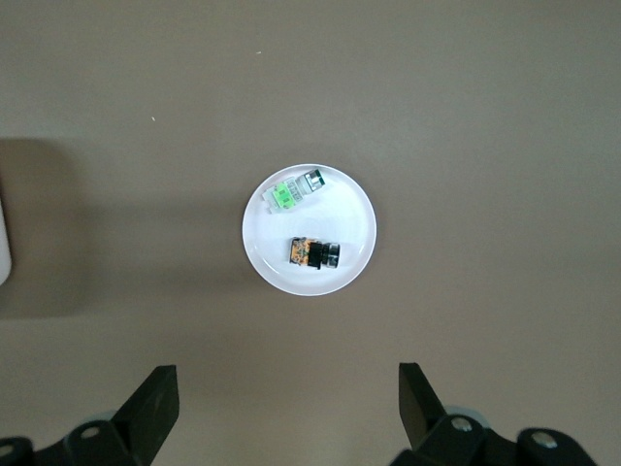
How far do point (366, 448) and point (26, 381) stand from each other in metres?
0.538

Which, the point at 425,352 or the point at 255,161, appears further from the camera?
the point at 425,352

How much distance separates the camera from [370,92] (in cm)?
50.1

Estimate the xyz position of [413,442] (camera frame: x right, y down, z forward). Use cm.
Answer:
(3.4, 7.0, 12.5)

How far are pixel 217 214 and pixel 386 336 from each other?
0.307 m

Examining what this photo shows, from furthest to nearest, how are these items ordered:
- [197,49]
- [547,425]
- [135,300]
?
[547,425]
[135,300]
[197,49]

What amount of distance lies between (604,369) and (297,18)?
685mm

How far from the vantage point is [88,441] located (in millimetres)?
99

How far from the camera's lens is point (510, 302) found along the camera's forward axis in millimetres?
555

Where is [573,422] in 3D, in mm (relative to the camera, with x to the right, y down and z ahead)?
(415, 299, 592)

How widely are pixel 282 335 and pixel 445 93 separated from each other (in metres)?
0.411

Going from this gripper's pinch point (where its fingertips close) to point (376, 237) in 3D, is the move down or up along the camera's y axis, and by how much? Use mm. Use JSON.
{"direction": "up", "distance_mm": 56}

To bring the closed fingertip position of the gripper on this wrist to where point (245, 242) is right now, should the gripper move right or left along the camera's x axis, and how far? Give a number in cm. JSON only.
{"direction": "left", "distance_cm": 8.1}

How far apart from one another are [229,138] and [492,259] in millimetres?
411

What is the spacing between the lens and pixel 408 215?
1.742 feet

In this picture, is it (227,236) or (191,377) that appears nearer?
(227,236)

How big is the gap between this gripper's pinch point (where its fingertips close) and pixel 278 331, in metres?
0.408

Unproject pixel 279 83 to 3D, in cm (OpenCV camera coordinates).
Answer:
(-4.4, -20.0, 49.8)

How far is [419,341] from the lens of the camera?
56.5cm

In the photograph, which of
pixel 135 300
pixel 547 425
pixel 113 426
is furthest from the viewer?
pixel 547 425

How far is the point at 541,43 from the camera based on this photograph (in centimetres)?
49.1

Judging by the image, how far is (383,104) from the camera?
1.653 feet

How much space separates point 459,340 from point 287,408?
0.284 metres

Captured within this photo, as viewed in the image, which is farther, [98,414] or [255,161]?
[98,414]

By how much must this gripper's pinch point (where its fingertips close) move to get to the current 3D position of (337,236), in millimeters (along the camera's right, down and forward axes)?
(45, -57, 369)

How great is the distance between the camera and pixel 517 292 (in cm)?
55.2

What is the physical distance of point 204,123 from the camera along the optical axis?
1.661ft
